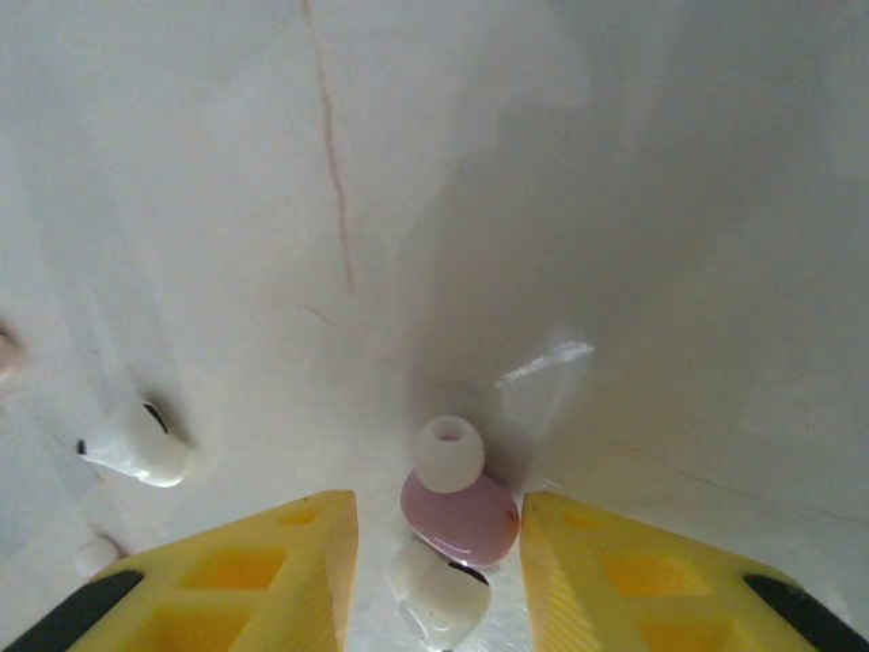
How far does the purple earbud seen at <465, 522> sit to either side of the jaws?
0.004 m right
